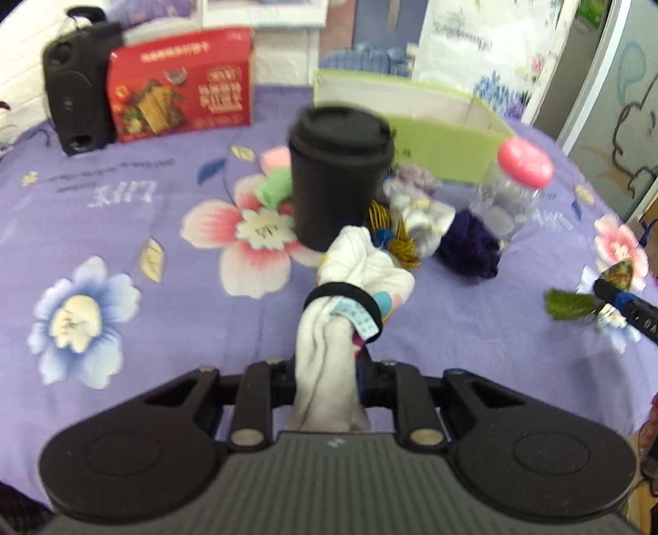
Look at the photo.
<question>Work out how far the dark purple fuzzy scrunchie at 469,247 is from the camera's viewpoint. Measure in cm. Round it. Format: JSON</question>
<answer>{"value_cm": 27}</answer>
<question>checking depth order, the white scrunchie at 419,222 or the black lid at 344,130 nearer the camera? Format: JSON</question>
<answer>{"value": "black lid"}</answer>
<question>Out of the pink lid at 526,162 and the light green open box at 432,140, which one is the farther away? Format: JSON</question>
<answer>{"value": "light green open box"}</answer>
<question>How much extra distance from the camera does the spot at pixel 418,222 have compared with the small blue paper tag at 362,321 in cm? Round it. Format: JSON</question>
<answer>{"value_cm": 13}</answer>
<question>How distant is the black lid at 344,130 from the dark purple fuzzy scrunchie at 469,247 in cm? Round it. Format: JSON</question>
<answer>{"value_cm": 15}</answer>
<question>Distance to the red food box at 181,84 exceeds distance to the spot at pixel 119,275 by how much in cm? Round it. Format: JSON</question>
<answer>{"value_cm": 10}</answer>
